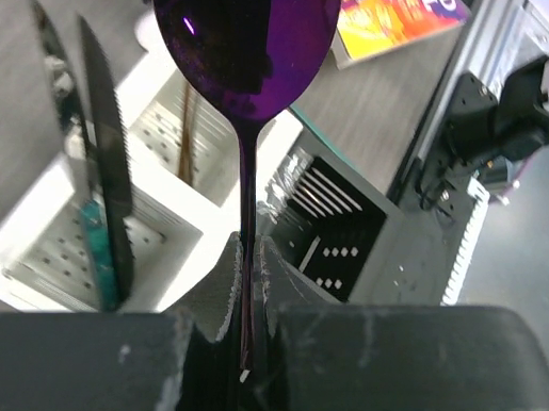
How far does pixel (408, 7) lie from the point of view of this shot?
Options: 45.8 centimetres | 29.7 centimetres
45.8 centimetres
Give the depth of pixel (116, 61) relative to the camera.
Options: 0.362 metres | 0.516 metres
0.362 metres
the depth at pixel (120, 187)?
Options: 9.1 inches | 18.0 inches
9.1 inches
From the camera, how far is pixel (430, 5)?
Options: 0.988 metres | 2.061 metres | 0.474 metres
0.474 metres
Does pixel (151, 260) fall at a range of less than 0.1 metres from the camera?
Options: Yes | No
No
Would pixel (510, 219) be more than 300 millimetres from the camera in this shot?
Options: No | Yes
Yes
